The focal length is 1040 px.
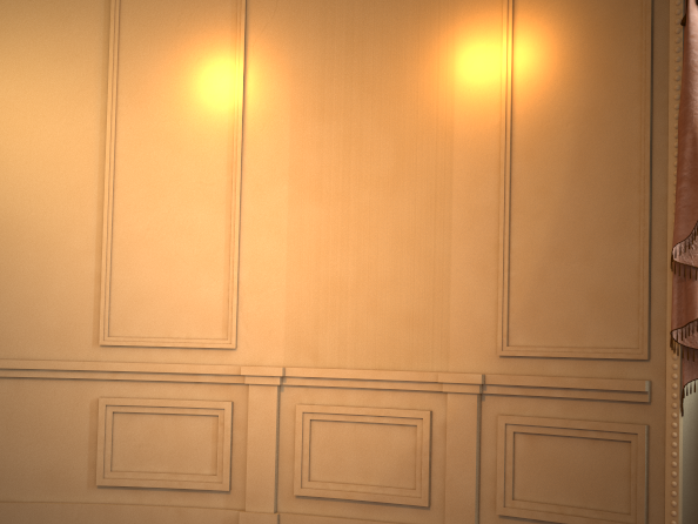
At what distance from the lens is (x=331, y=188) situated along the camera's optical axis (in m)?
5.16

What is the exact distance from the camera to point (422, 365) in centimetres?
491

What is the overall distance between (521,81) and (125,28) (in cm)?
206

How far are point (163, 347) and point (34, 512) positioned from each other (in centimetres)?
105

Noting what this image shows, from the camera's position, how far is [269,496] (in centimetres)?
506

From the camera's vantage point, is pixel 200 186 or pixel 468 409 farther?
pixel 200 186

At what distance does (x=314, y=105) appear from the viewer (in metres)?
5.22

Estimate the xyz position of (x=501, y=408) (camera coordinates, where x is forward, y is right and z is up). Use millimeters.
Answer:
(4706, 683, -659)

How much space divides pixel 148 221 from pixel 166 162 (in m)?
0.31

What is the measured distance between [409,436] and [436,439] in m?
0.13

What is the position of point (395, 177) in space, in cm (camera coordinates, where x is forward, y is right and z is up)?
(505, 22, 40)

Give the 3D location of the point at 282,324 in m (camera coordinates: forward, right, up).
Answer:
(5.16, -0.33, -0.31)

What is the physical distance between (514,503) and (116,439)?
2002mm

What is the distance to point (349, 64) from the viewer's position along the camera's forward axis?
5190 mm

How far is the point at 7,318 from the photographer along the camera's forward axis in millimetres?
5200

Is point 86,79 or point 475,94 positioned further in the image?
point 86,79

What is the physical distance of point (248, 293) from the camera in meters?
5.22

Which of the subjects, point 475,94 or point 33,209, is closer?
point 475,94

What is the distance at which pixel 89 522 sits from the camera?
514 cm

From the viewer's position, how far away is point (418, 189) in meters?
5.00

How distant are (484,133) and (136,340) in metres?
2.00
